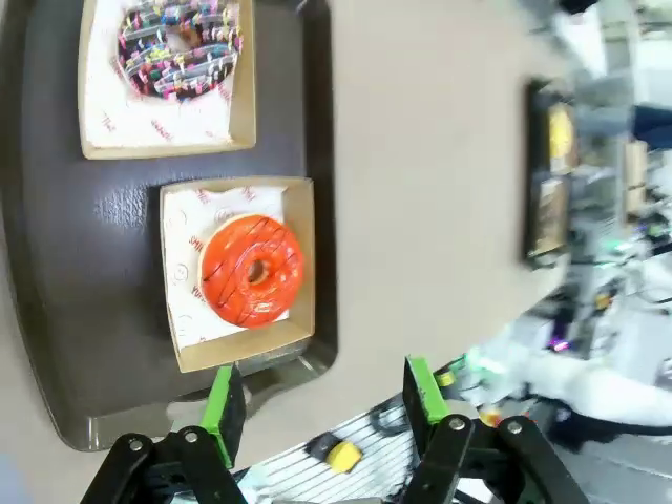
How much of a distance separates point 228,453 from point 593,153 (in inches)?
123.86

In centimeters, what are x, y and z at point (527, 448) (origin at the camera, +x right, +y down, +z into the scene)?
(5.0, 5.0, 8.1)

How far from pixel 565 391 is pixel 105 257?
0.979 meters

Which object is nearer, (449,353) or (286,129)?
(286,129)

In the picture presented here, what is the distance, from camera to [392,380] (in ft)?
1.647

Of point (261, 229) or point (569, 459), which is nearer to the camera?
point (261, 229)

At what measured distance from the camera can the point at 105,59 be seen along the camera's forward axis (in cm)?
21.6

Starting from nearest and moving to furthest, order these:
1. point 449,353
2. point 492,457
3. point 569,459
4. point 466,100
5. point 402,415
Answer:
1. point 492,457
2. point 466,100
3. point 449,353
4. point 402,415
5. point 569,459

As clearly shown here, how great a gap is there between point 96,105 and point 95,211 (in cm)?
7.9

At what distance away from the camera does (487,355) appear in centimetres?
95.2

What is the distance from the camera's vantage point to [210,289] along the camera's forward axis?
28.2 cm

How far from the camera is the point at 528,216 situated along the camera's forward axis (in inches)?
26.71

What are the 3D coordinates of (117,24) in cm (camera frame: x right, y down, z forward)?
(-16.7, -17.8, 21.7)

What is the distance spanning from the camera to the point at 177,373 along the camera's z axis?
1.004 feet

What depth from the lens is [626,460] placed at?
2.482 meters

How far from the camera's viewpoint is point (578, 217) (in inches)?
86.41

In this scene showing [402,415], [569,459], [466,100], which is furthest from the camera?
[569,459]

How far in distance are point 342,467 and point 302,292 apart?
469 mm

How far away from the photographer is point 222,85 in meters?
0.276

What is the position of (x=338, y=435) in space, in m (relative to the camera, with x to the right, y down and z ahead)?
(0.006, 0.337, 0.667)

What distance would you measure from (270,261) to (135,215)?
114mm

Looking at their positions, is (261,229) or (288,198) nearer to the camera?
(261,229)

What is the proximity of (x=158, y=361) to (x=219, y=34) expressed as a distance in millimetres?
267
